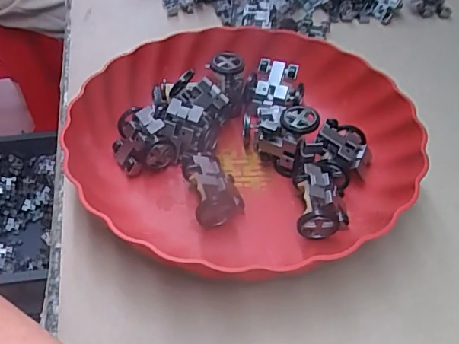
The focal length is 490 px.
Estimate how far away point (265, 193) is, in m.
0.343
